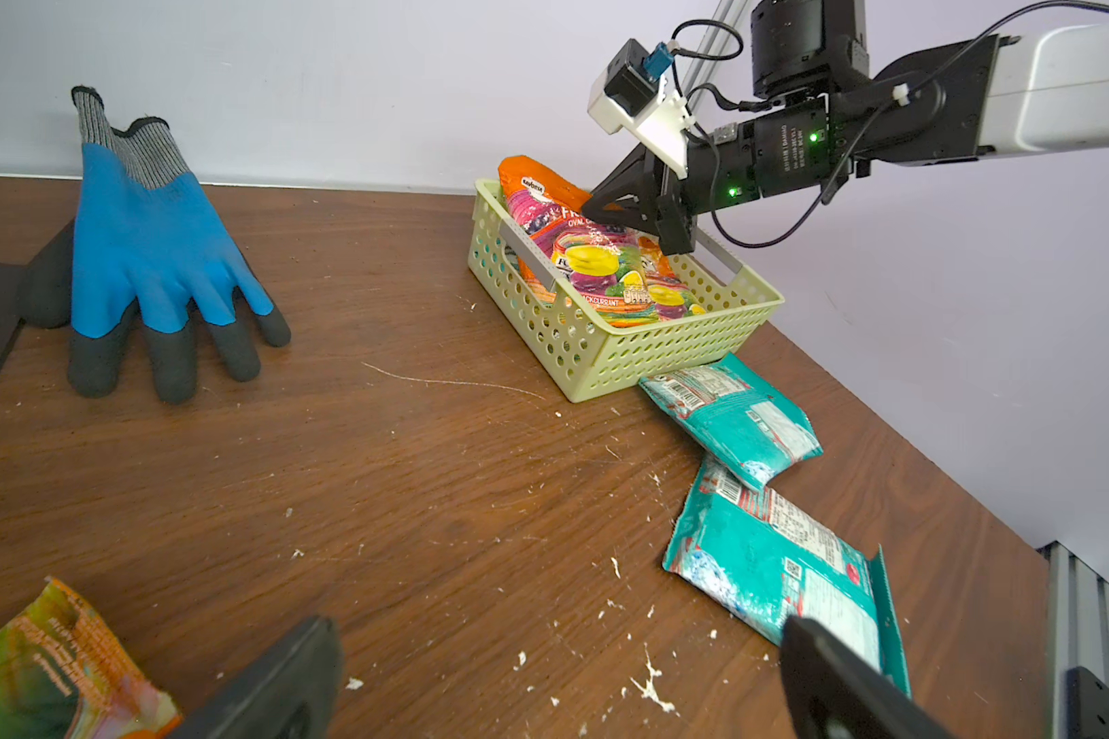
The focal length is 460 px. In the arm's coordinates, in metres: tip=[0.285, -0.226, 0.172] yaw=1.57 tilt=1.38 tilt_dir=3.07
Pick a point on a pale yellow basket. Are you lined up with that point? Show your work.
Pale yellow basket: at (595, 357)
Where the gripper would land if it went straight down: below the image
Error right in the image ≈ 0.071 m
Error up in the image ≈ 0.236 m
Image right, in the arm's axes = (cos(yaw), sin(yaw)) = (cos(1.57), sin(1.57)) = (0.001, 1.000)
Image up, in the arm's axes = (-sin(yaw), cos(yaw)) = (-1.000, 0.001)
Move = error right * image right + error up * image up = 0.071 * (0.001, 1.000) + 0.236 * (-1.000, 0.001) = (-0.236, 0.071) m
Goal = tip + move = (0.285, -0.226) + (-0.236, 0.071) = (0.049, -0.155) m
Distance to move = sqrt((-0.236)^2 + 0.071^2) = 0.246 m
Lined up (within 0.02 m)? 0.246 >= 0.02, so no
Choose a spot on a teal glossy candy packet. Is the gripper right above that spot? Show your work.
Teal glossy candy packet: at (726, 406)
Where the gripper would land if it went straight down: below the image
Error right in the image ≈ 0.214 m
Error up in the image ≈ 0.264 m
Image right, in the arm's axes = (cos(yaw), sin(yaw)) = (cos(1.57), sin(1.57)) = (0.001, 1.000)
Image up, in the arm's axes = (-sin(yaw), cos(yaw)) = (-1.000, 0.001)
Move = error right * image right + error up * image up = 0.214 * (0.001, 1.000) + 0.264 * (-1.000, 0.001) = (-0.264, 0.214) m
Goal = tip + move = (0.285, -0.226) + (-0.264, 0.214) = (0.021, -0.012) m
Distance to move = sqrt((-0.264)^2 + 0.214^2) = 0.340 m
Lined up (within 0.02 m)? 0.340 >= 0.02, so no
